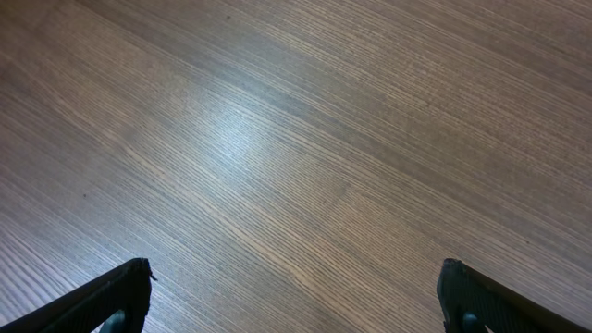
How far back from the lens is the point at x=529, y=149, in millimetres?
265mm

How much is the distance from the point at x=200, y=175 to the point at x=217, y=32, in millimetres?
148mm

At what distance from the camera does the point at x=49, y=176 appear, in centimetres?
29.9cm

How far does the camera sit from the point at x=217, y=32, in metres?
0.307m

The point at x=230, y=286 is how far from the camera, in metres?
0.269m

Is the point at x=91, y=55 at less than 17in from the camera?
Yes

